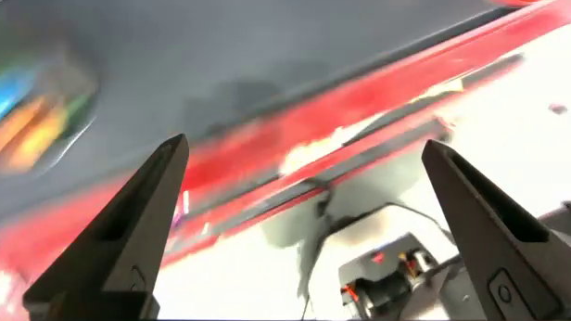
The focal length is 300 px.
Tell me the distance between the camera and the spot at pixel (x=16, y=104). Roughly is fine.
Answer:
Its depth is about 14 cm.
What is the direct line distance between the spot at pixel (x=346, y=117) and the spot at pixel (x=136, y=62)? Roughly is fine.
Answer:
About 15 cm, straight-line.
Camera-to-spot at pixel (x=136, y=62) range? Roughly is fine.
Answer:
Depth: 20 cm.
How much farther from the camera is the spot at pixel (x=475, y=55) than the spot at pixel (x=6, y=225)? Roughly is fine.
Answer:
by 6 cm
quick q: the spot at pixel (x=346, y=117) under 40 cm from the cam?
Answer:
Yes.
